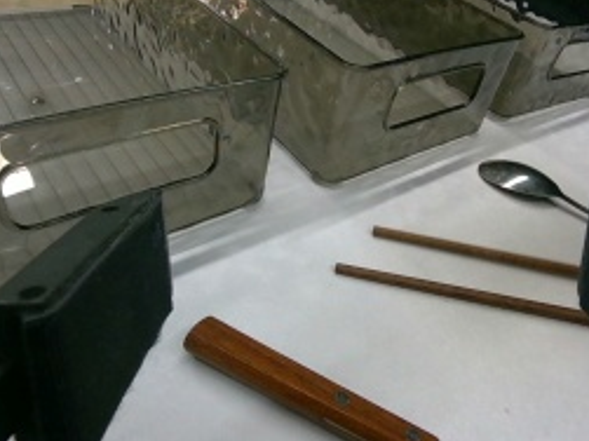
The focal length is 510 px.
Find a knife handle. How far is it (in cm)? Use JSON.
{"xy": [224, 348], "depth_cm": 18.7}
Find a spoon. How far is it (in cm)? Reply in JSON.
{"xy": [512, 177], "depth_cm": 33.0}
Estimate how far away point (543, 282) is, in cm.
26.4
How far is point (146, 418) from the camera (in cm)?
17.3
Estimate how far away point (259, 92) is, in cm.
21.8
